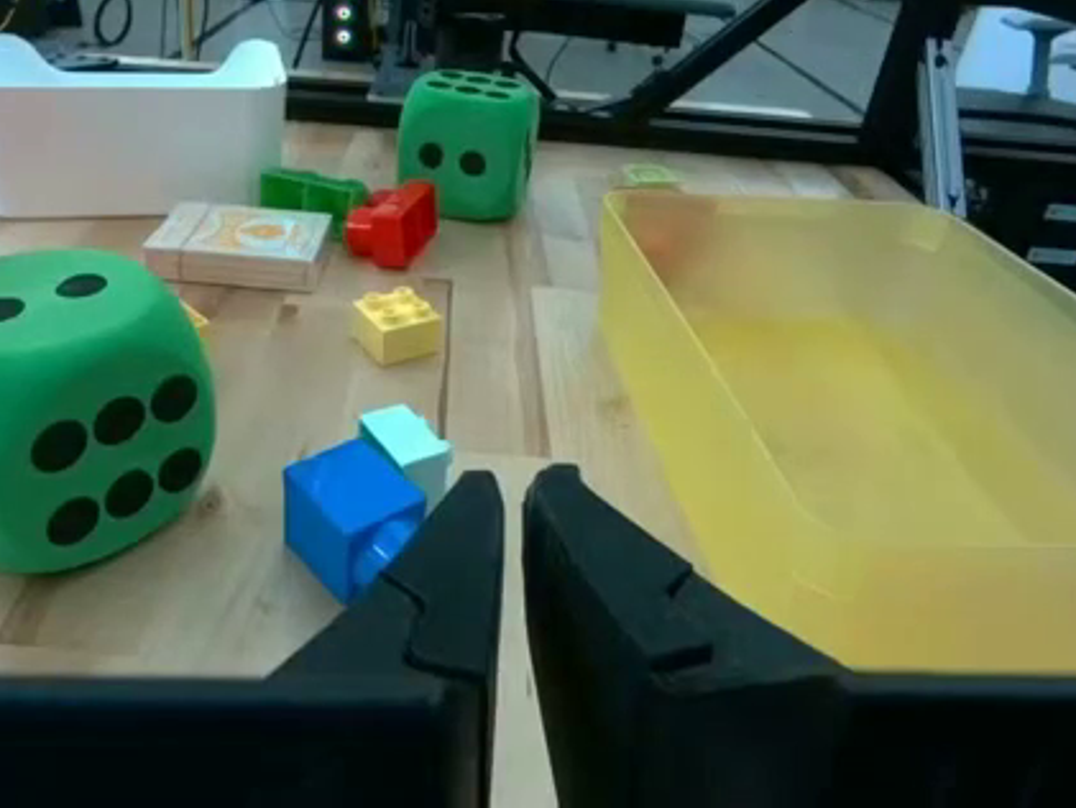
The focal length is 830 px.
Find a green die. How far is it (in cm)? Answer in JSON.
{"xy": [47, 364], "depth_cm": 23.3}
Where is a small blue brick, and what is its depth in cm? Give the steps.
Pixel: (353, 505)
Edges: (299, 553), (389, 462)
Apparent size = sqrt((389 - 299)^2 + (553 - 462)^2) = 128 px
Physical size ≈ 4.2 cm
Depth = focal length * physical size / apparent size = 830 * 4.2 / 128 = 27.2 cm
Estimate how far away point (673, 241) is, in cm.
43.5
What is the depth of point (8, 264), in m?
0.275
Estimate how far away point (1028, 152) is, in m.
0.704
